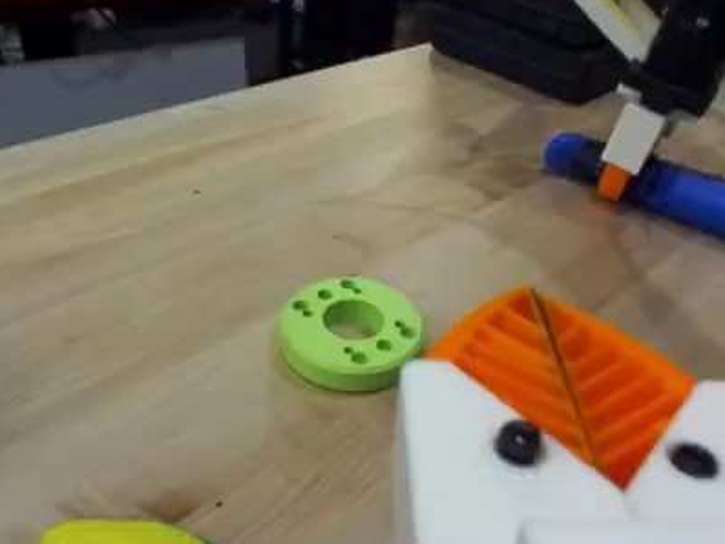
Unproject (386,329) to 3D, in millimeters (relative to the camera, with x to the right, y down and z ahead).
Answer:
(15, 35, 405)

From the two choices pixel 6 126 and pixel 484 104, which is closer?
pixel 484 104

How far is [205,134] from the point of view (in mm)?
636

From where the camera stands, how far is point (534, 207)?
0.580 meters

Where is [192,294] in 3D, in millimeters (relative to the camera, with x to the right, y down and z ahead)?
(-113, 15, 446)

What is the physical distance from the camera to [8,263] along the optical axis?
457mm

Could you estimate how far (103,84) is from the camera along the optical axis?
4.985 ft

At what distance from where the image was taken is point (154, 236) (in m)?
0.497

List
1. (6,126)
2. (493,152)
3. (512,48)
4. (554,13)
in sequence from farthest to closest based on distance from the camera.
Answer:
(6,126)
(512,48)
(554,13)
(493,152)

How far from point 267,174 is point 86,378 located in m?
0.263

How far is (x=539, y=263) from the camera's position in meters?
0.511

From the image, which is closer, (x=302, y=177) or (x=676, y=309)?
(x=676, y=309)

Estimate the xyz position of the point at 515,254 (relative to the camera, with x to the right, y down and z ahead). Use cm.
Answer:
(12.0, -1.3, 51.7)

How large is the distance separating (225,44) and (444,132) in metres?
1.107

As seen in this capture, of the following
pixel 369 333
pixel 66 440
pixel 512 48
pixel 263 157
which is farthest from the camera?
pixel 512 48

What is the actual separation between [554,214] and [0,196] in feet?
1.474

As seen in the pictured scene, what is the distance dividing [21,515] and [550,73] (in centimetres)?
69.0

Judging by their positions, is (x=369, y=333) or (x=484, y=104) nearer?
(x=369, y=333)

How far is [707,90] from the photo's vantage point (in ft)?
1.650

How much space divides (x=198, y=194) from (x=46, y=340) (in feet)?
0.624

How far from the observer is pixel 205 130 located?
2.111 feet

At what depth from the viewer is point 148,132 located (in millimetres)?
630

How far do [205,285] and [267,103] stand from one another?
0.314 m
